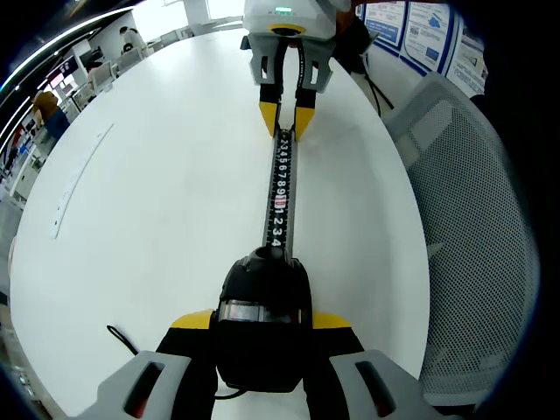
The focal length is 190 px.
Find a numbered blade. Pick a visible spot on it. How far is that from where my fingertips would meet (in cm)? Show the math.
Where the fingertips would meet: at (274, 308), depth ≈ 11.6 cm
Numbered blade: at (278, 227), depth ≈ 16.3 cm
Ahead = object depth - fingertip depth = 16.3 - 11.6 = 4.7 cm
Right of the fingertips ≈ 0.5 cm
Down from the fingertips ≈ -5.3 cm
Distance = √(ahead² + right² + down²) = √(4.7² + 0.5² + (-5.3)²) = 7.1 cm
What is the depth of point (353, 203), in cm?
17.8
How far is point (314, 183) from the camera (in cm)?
18.8
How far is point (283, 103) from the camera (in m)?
0.253
